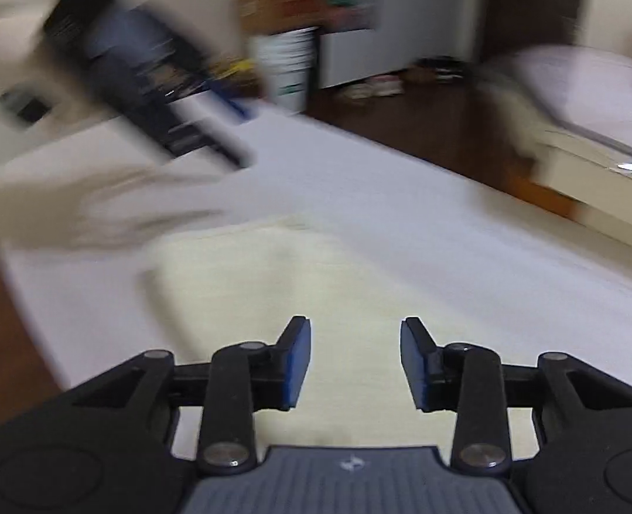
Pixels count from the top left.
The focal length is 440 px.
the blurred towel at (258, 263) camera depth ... 309 millimetres
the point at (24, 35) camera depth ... 210 millimetres
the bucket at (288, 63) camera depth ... 1881 millimetres
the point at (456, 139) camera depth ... 1955 millimetres
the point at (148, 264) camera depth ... 305 millimetres
